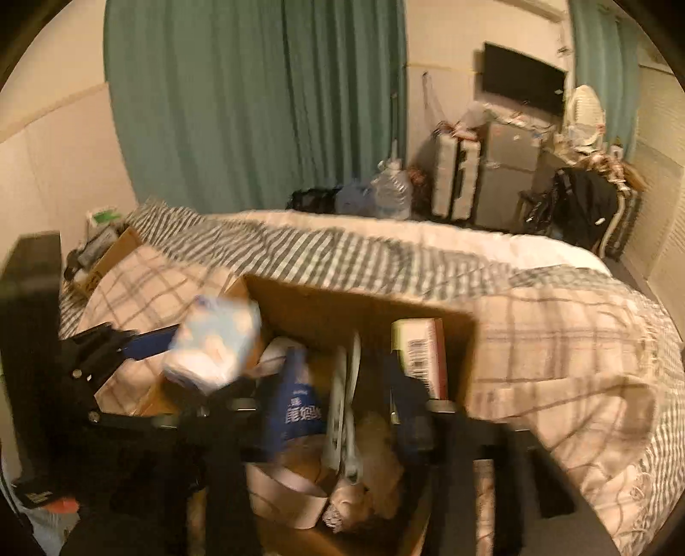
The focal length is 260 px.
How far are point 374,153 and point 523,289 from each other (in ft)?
6.75

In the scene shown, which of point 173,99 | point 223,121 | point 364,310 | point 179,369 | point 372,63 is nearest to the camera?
point 179,369

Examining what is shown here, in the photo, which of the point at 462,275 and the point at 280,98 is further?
the point at 280,98

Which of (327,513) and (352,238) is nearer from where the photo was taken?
(327,513)

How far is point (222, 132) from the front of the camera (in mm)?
1132

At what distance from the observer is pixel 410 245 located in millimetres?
429

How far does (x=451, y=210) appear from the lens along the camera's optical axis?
169.9cm

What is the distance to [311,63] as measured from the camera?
153.9 cm

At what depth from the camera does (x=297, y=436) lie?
0.19m

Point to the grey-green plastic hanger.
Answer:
(345, 411)

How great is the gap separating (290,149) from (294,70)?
27.73 inches

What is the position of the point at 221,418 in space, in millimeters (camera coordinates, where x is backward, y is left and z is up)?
(-71, 39, -42)

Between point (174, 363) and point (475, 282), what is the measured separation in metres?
0.34

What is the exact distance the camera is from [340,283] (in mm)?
369

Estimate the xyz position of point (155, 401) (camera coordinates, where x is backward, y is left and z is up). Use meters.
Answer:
(-0.167, 0.159, -0.097)

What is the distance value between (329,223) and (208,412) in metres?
0.58

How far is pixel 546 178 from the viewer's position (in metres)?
1.35

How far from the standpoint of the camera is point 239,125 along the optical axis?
1.25 meters
